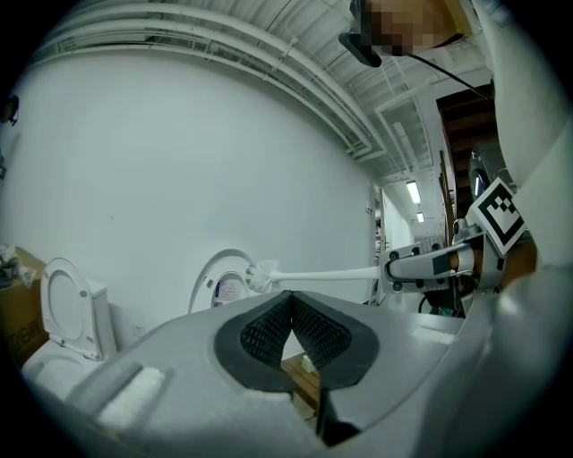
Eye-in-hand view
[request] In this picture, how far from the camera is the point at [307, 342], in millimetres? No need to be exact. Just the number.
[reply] 76
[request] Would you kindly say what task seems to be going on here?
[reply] Someone seems to be using a gripper to clean a toilet with a brush.
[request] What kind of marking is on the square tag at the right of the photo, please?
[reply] A black and white blocky pattern
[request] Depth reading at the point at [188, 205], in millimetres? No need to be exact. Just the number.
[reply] 643
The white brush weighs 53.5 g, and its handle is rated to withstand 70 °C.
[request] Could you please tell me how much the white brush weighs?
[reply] The white brush weighs 53.5 g.
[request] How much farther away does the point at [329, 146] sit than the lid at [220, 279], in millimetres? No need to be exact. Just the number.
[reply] 804
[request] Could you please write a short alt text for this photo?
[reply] A wide-angle gripper view shows a white brush held near a toilet in a white-walled room with exposed pipes overhead.
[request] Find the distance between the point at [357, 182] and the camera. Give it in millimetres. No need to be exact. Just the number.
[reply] 1763
